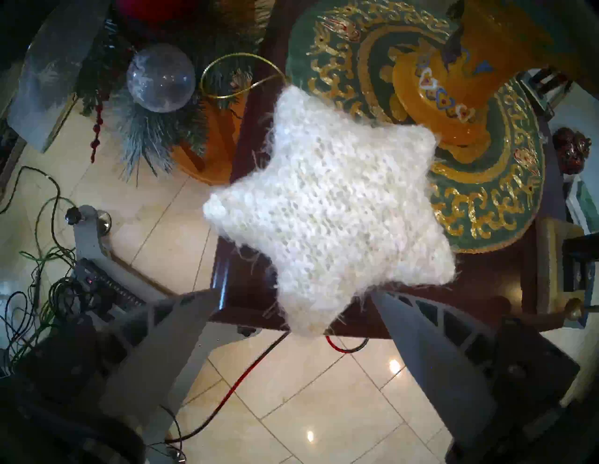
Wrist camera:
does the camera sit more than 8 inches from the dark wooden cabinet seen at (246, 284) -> no
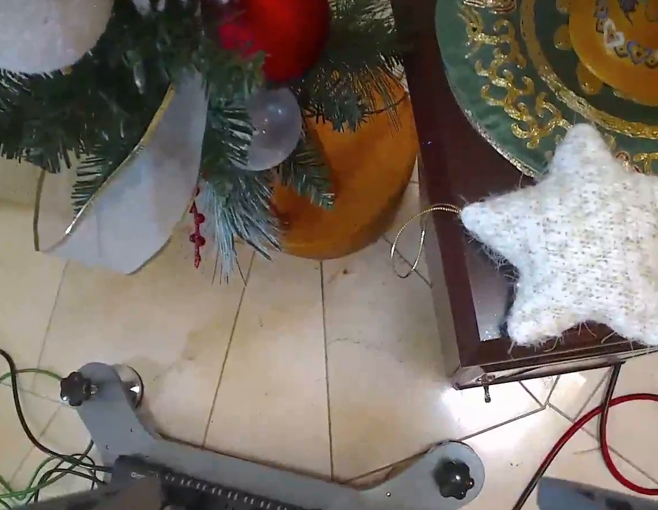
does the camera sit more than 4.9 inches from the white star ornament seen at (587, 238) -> yes
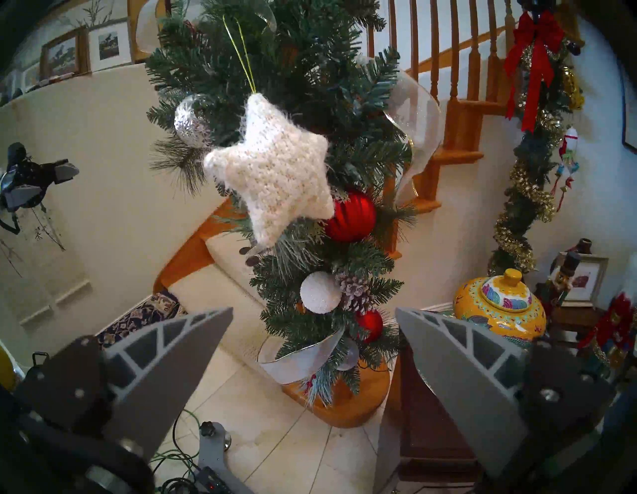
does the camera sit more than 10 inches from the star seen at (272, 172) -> no
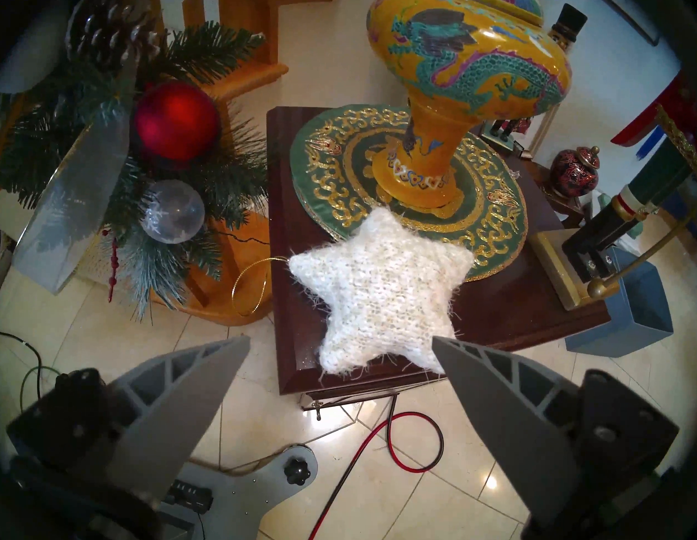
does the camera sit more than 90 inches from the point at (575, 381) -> no
